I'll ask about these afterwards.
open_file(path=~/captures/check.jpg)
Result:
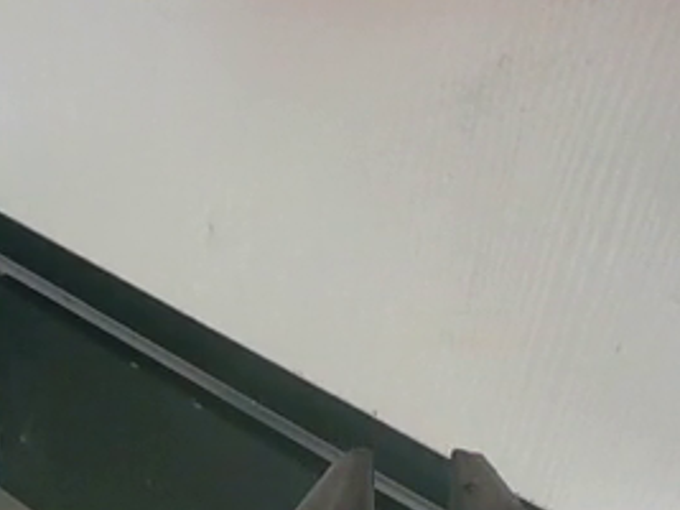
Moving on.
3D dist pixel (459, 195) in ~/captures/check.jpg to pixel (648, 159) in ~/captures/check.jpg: 6.7 centimeters
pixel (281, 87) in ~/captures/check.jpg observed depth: 36.7 centimeters
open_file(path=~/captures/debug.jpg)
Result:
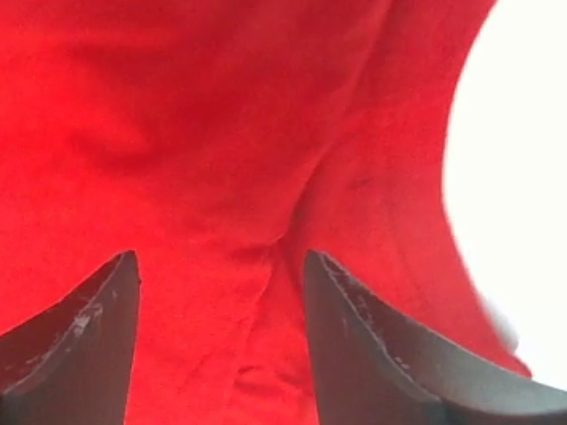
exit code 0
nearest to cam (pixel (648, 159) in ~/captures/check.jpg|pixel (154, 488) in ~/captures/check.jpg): pixel (648, 159) in ~/captures/check.jpg
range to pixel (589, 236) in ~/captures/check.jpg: 30.9 centimeters
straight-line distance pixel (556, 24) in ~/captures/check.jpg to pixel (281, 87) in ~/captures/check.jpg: 11.0 centimeters
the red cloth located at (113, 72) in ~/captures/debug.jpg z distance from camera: 17.3 centimeters
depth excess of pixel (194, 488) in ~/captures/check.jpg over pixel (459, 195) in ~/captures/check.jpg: 12.2 centimeters
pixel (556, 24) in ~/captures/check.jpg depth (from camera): 29.8 centimeters
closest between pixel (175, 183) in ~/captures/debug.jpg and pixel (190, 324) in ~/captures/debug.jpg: pixel (175, 183) in ~/captures/debug.jpg
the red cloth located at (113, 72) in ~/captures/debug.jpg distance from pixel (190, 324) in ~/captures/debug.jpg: 9.9 centimeters
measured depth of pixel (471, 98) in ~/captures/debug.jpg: 17.9 centimeters
